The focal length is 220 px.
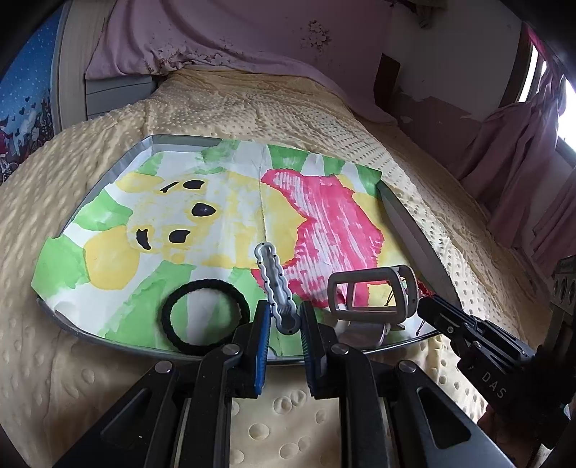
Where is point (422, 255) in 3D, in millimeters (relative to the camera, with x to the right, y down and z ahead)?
(168, 6, 232)

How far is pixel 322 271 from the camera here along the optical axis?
19.0 cm

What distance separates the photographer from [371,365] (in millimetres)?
69

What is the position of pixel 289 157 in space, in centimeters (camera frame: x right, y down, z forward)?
(0.7, -12.5, 27.7)

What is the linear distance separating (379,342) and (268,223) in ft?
0.48

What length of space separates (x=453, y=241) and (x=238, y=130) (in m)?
0.55

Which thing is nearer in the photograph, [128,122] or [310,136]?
[128,122]

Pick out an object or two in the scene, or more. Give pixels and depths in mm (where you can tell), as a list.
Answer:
- wavy hair clip [275,288]: 121 mm
- stand [371,295]: 186 mm
- tray [414,230]: 250 mm
- hair tie [205,316]

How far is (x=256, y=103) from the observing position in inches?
20.59

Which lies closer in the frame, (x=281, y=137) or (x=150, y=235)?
(x=150, y=235)

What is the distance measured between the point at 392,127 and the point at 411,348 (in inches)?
50.56

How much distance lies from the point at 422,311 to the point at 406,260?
0.11 metres

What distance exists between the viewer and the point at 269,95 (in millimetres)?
660

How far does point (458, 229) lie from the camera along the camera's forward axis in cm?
48.6

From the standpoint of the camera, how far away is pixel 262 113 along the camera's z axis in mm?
453

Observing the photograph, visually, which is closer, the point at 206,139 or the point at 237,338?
the point at 237,338

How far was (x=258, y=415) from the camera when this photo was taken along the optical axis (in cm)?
9.9

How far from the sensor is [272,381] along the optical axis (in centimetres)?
11.6
